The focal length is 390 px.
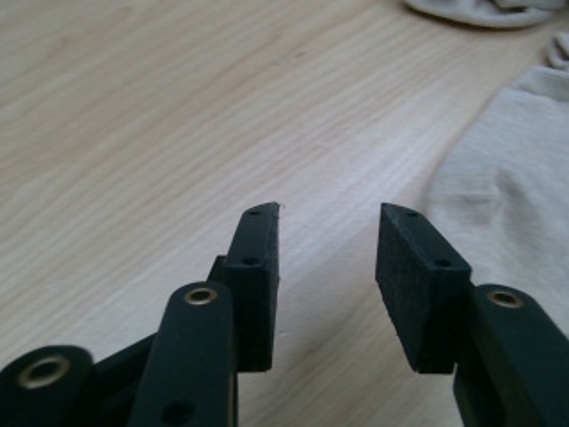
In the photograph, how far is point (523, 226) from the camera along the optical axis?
146 millimetres

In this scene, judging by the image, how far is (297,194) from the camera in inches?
6.49

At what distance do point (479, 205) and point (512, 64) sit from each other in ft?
0.289

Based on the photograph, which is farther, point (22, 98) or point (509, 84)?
point (22, 98)

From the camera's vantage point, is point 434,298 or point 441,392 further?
point 441,392

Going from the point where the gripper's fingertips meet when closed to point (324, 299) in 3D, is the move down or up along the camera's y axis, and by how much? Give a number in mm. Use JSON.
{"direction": "down", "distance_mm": 24}

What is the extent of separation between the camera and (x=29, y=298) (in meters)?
0.154

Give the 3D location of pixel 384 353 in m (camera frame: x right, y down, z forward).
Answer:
(0.034, 0.047, 0.130)

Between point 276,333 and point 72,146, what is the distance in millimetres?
139

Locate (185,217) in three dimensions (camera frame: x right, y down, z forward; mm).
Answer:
(-42, 2, 165)

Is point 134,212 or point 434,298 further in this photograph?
point 134,212

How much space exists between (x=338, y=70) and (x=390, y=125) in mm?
45

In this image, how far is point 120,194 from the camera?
0.175 metres

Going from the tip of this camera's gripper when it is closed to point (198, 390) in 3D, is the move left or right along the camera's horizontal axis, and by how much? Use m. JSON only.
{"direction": "left", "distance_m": 0.023}

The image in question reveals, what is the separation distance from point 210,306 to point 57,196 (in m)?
0.144

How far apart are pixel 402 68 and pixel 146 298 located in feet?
0.533

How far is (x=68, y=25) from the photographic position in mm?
245

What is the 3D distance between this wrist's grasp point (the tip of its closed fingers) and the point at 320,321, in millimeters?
39

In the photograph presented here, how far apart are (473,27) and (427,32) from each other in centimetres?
2.5

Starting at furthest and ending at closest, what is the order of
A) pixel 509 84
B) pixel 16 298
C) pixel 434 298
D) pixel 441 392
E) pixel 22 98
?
1. pixel 22 98
2. pixel 509 84
3. pixel 16 298
4. pixel 441 392
5. pixel 434 298

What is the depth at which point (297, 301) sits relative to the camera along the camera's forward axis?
142mm

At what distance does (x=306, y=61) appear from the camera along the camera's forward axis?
0.674 ft

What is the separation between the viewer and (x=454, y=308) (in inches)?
2.89

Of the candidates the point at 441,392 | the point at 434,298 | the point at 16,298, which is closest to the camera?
the point at 434,298

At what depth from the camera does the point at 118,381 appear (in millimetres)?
64

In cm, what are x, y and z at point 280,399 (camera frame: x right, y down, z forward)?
(-0.1, 6.1, 12.6)

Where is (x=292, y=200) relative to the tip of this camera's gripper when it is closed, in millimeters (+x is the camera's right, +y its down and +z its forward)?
(-8, -13, 51)
